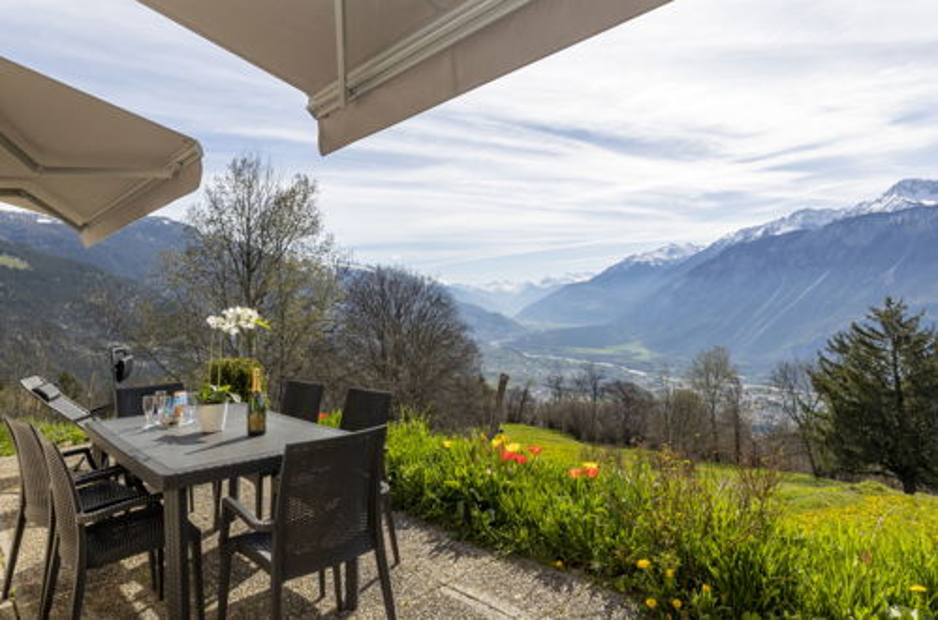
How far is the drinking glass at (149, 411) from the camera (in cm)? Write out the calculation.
Opposite edges: (148, 394), (148, 428)
Physical size ~ 20.0 cm
Size in pixels = 428 - 394 = 34 px
Focal length ~ 520 px
Depth = focal length * physical size / size in pixels = 520 * 20.0 / 34 = 305.9 cm
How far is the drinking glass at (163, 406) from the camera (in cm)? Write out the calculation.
Opposite edges: (162, 390), (162, 425)
Physical size ~ 20.9 cm
Size in pixels = 425 - 390 = 35 px
Depth = focal length * physical size / size in pixels = 520 * 20.9 / 35 = 310.5 cm
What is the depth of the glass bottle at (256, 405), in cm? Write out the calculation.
Opposite edges: (257, 366), (256, 436)
Physical size ~ 38.2 cm
Size in pixels = sqrt((257 - 256)**2 + (436 - 366)**2) = 70 px
Depth = focal length * physical size / size in pixels = 520 * 38.2 / 70 = 283.8 cm
